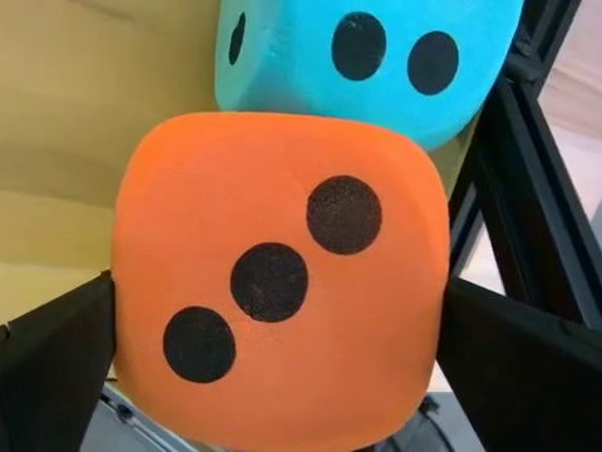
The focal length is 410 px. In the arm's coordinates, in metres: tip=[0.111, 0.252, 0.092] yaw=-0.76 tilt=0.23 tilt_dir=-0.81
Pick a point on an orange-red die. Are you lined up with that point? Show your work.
Orange-red die: at (276, 270)
Spot straight below the gripper: (282, 292)
Gap right in the picture ~ -0.006 m
Gap up in the picture ~ 0.014 m
Picture right, in the arm's axes = (cos(yaw), sin(yaw)) = (cos(-0.76), sin(-0.76)) = (0.725, -0.689)
Picture up, in the arm's axes = (-sin(yaw), cos(yaw)) = (0.689, 0.725)
Move = gap right * picture right + gap up * picture up = -0.006 * (0.725, -0.689) + 0.014 * (0.689, 0.725) = (0.005, 0.014) m
Target = tip + move = (0.111, 0.252) + (0.005, 0.014) = (0.116, 0.266) m
Distance to move = sqrt(0.005**2 + 0.014**2) = 0.015 m
Lined up (within 0.02 m)? 0.015 < 0.02, so yes
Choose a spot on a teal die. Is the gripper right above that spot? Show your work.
Teal die: at (383, 58)
Spot straight below the gripper: (282, 292)
Gap right in the picture ~ 0.034 m
Gap up in the picture ~ 0.059 m
Picture right, in the arm's axes = (cos(yaw), sin(yaw)) = (cos(-0.76), sin(-0.76)) = (0.725, -0.689)
Picture up, in the arm's axes = (-sin(yaw), cos(yaw)) = (0.689, 0.725)
Move = gap right * picture right + gap up * picture up = 0.034 * (0.725, -0.689) + 0.059 * (0.689, 0.725) = (0.065, 0.019) m
Target = tip + move = (0.111, 0.252) + (0.065, 0.019) = (0.176, 0.271) m
Distance to move = sqrt(0.065**2 + 0.019**2) = 0.068 m
Lined up (within 0.02 m)? 0.068 >= 0.02, so no
